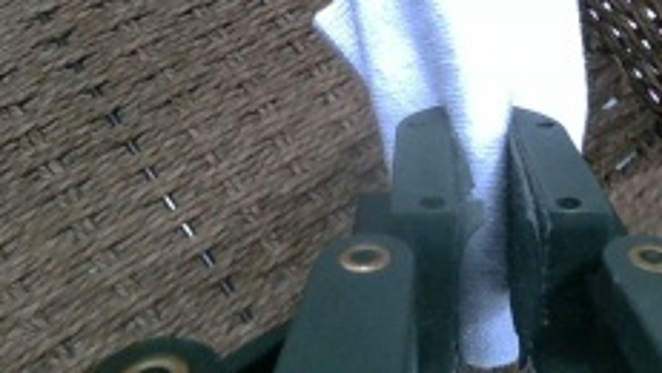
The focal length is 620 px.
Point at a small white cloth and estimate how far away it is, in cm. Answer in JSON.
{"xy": [451, 24], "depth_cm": 10.5}
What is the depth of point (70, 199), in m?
0.21
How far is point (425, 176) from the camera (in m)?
0.09
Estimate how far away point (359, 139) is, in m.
0.24
